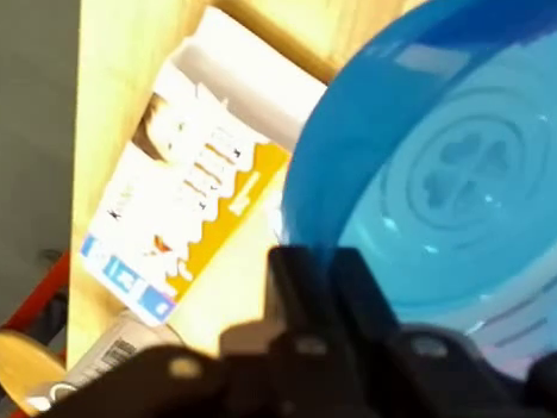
Operator: Say the depth of the translucent blue bowl at <479, 150>.
Options: 29.2 cm | 9.6 cm | 20.2 cm | 13.9 cm
Robot: 20.2 cm
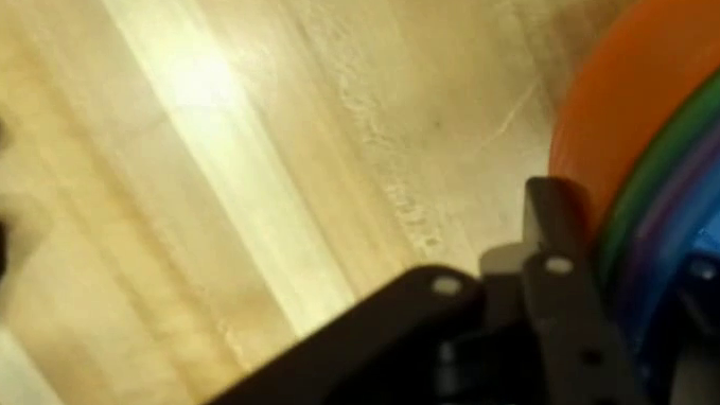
Operator: Say the depth of the surface at <260, 313>.
Options: 27.8 cm | 49.2 cm | 87.1 cm
Robot: 27.8 cm
